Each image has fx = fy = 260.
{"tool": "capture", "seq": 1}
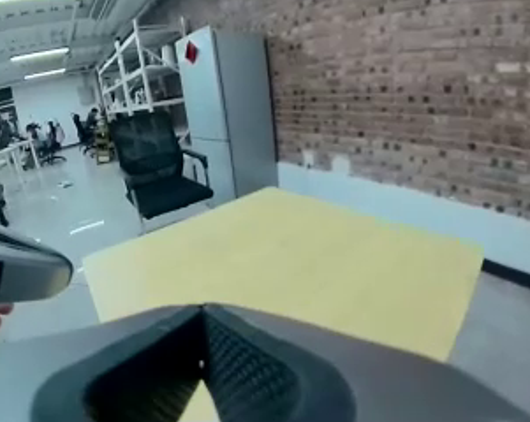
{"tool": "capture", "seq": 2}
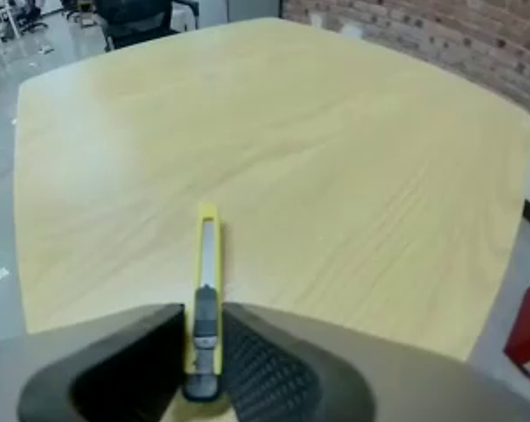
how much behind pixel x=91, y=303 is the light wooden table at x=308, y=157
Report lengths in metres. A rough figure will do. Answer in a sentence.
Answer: The light wooden table at x=308, y=157 sits deeper in the scene than pixel x=91, y=303, by 0.1 m.
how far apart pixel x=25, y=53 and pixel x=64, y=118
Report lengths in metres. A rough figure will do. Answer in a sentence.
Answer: The direct distance between pixel x=25, y=53 and pixel x=64, y=118 works out to 4.4 m.
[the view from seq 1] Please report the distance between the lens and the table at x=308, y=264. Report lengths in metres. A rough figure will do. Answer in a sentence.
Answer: The estimated depth of the table at x=308, y=264 from the camera is 0.5 m.
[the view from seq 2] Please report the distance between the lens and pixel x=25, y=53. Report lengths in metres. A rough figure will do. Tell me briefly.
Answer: Measured from the camera, pixel x=25, y=53 is 2.4 m away.
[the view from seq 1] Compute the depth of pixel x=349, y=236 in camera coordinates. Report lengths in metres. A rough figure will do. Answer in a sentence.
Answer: Seen from the camera, pixel x=349, y=236 lies at a depth of 0.6 m.
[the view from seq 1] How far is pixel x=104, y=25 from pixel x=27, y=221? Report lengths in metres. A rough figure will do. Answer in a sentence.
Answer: The real-world distance between pixel x=104, y=25 and pixel x=27, y=221 is approximately 3.3 m.
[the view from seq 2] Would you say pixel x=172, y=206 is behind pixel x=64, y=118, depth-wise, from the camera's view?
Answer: no
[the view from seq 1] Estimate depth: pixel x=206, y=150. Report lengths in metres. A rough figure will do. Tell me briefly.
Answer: The distance between the lens and pixel x=206, y=150 is 2.0 m.
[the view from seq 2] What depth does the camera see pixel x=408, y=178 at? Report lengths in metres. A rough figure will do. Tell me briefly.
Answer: The photo places pixel x=408, y=178 at a depth of 0.2 m.
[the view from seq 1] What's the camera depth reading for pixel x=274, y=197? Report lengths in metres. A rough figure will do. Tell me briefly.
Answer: Pixel x=274, y=197 sits 0.8 m from the camera.
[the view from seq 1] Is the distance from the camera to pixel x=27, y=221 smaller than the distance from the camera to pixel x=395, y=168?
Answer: no
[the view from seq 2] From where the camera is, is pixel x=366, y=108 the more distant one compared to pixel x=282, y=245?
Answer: yes
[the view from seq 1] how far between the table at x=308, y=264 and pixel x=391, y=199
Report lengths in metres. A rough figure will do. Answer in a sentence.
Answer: Measured point to point, the table at x=308, y=264 and pixel x=391, y=199 are 1.5 m apart.
